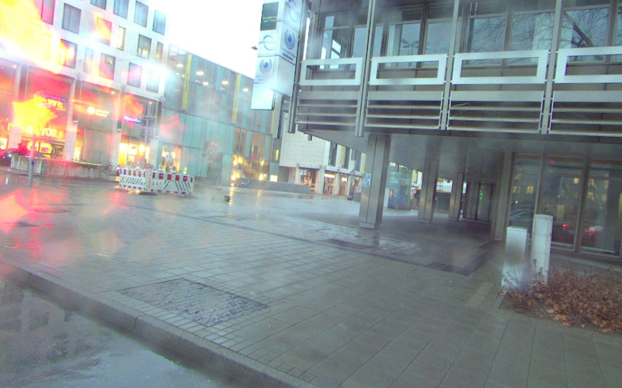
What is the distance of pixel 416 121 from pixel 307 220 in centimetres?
494

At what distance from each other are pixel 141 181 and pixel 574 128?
17006mm

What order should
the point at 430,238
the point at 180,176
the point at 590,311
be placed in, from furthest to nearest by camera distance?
the point at 180,176 → the point at 430,238 → the point at 590,311

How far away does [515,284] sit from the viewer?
733 cm

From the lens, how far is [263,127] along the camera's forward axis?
248ft

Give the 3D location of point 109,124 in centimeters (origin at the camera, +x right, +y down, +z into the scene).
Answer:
(-2446, -820, 5184)

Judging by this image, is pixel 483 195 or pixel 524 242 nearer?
pixel 524 242

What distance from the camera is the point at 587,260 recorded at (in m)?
11.9

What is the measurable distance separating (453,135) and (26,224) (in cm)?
1089

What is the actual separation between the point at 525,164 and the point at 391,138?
4.70 meters

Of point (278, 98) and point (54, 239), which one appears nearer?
point (54, 239)

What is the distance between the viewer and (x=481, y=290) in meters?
6.78

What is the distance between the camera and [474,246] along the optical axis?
40.4ft

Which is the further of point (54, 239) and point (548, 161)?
point (548, 161)

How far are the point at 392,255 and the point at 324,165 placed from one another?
6570 centimetres

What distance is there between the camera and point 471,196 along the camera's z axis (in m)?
33.8

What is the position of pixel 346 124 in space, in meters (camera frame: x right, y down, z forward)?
(1.10, -2.09, 13.08)

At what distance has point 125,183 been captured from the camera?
65.9ft

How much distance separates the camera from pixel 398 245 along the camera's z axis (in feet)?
37.1

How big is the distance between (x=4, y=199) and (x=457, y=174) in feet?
77.7

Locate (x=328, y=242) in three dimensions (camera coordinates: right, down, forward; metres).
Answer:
(0.42, 1.14, 10.17)

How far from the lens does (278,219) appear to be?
47.0ft

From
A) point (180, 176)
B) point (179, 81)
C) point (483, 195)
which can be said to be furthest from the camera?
point (179, 81)
